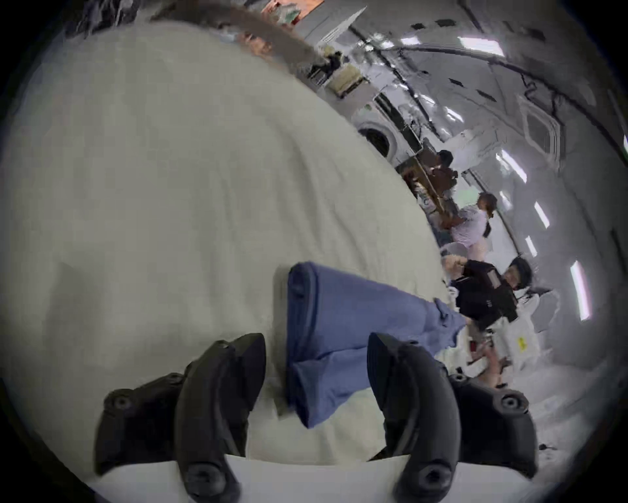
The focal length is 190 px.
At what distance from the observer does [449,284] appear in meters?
0.877

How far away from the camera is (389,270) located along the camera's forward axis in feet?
1.012

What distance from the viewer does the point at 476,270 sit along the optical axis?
3.466ft

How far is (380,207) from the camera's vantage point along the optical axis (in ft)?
1.366

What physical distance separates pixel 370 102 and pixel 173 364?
142.1cm

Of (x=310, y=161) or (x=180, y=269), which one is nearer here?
(x=180, y=269)

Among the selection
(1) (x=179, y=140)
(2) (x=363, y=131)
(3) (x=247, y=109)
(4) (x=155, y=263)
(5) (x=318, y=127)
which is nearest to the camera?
(4) (x=155, y=263)

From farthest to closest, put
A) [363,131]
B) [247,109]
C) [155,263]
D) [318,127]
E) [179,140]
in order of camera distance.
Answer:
1. [363,131]
2. [318,127]
3. [247,109]
4. [179,140]
5. [155,263]

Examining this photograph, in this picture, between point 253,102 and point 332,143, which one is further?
point 332,143

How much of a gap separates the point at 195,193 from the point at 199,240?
0.040 m

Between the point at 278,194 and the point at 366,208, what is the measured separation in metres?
0.211

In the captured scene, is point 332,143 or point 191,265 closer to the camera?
point 191,265

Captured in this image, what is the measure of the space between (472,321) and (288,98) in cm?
160.2

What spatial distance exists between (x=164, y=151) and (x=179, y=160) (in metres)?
0.018

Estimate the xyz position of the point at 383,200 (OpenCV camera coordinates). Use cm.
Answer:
(18.6, -14.0, 46.9)

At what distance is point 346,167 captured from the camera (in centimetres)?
36.7

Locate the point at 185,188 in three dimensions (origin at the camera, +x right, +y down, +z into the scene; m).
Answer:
(-0.098, -0.049, 0.115)

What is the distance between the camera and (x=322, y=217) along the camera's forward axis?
222mm

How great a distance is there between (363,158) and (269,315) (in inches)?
22.26

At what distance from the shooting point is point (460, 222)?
1364mm

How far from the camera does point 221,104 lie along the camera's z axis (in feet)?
0.569

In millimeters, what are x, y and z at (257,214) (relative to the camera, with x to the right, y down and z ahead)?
(-49, -33, 156)

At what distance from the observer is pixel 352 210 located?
0.294 metres
